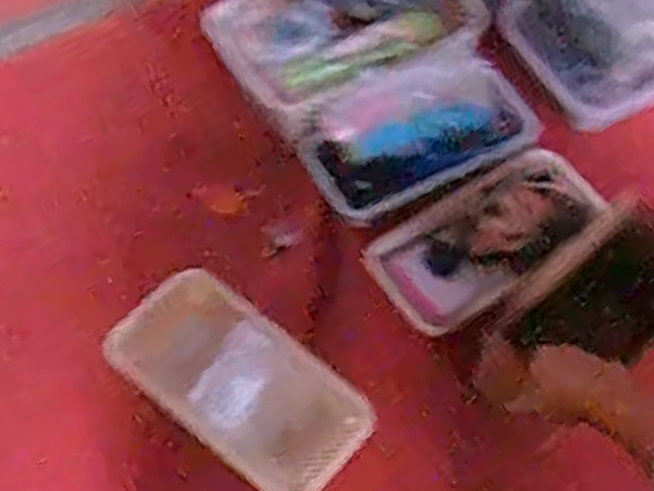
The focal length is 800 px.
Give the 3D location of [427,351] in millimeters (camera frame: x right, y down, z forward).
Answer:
(102, 108, 799)

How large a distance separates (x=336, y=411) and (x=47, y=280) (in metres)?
0.330

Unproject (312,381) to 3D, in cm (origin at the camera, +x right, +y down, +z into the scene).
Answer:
(-1.4, 14.0, 82.5)

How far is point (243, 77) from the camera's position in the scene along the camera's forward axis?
959 mm

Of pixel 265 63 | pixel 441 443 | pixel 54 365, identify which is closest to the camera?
pixel 441 443

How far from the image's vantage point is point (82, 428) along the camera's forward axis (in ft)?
2.717

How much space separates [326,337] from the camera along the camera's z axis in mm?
845

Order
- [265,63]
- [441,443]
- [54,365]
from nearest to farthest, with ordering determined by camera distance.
[441,443]
[54,365]
[265,63]

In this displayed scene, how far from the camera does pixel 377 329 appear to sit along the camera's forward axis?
0.842m

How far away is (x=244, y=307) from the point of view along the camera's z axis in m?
0.864

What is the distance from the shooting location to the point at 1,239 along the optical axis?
869 millimetres

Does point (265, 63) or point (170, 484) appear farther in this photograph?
point (265, 63)

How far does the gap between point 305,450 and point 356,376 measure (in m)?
0.091

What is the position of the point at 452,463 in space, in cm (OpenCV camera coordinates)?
(12.1, 21.0, 75.0)

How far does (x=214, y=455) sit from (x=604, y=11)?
724 millimetres

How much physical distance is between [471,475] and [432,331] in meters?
0.161

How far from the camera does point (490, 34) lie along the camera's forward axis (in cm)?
101.6

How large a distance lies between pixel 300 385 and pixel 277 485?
0.342 feet

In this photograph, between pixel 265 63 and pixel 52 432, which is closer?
pixel 52 432

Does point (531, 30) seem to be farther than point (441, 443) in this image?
Yes

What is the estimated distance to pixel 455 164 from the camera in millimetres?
914

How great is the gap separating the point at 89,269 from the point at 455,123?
0.430 meters

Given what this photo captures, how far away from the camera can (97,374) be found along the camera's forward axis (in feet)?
2.783
